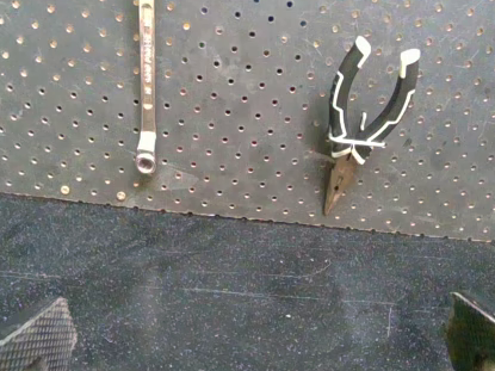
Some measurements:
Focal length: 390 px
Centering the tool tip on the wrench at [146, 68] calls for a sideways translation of 10 centimeters left.
